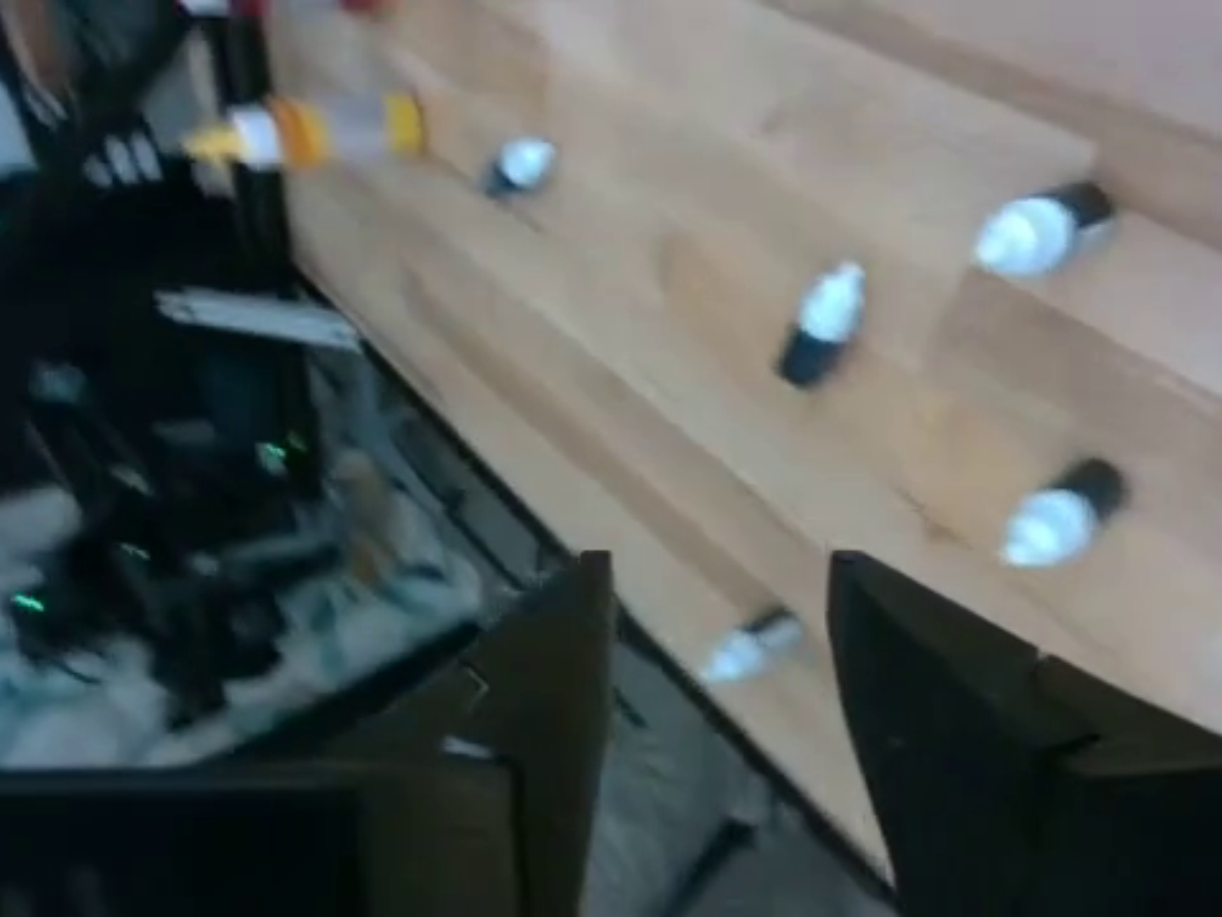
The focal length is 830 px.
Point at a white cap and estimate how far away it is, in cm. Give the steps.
Pixel: (1055, 518)
Endpoints: (1006, 528), (1095, 528)
Size in the image = 1095 - 1006 = 89 px
Real size: about 2.5 cm
Distance from the camera = focal length * real size / size in the image = 830 * 2.5 / 89 = 23.3 cm
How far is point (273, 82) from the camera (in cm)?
59.8
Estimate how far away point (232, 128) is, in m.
0.408
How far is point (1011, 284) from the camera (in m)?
0.244
